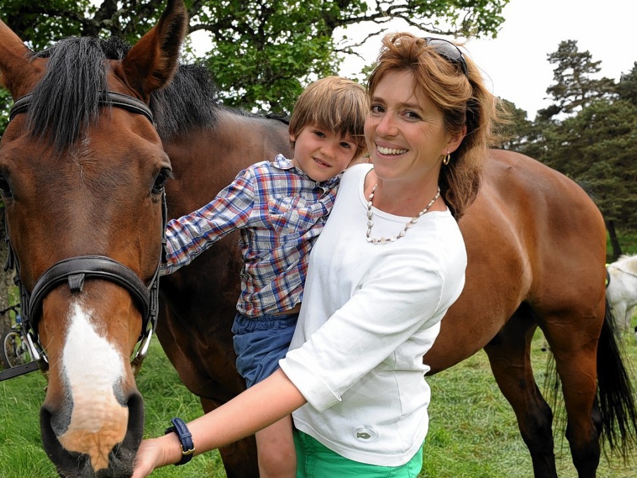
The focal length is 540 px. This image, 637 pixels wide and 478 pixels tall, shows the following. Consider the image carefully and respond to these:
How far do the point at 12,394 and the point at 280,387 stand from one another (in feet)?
16.0

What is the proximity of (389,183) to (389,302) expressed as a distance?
1.28 ft

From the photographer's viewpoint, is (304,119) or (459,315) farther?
(459,315)

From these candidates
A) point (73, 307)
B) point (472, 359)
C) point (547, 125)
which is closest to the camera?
point (73, 307)

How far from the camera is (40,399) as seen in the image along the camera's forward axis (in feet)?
16.4

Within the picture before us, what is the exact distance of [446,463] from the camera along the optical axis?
4.12 meters

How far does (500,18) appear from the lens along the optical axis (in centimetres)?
916

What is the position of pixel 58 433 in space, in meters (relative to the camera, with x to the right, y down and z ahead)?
(-0.52, 0.39, 1.05)

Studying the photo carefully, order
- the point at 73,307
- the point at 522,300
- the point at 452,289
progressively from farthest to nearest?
the point at 522,300, the point at 452,289, the point at 73,307

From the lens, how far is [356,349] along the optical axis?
1.23 meters

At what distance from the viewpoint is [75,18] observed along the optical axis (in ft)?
20.8

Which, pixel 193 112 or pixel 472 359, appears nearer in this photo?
pixel 193 112

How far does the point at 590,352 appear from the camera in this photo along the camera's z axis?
12.3 ft

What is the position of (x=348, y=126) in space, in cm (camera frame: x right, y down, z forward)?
(10, -39, 184)

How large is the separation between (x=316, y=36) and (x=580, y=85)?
3698 cm

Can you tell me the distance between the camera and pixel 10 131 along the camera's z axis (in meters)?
1.48

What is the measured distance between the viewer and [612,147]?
32.4 m

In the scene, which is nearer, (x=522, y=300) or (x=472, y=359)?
(x=522, y=300)

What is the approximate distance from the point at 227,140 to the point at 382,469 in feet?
4.83

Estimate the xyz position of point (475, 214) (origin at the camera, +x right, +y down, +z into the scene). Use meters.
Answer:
(0.87, -0.13, 3.00)

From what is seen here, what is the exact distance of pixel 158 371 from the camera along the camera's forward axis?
6.30 meters

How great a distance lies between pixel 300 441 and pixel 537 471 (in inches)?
115

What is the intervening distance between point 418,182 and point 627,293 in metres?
11.3
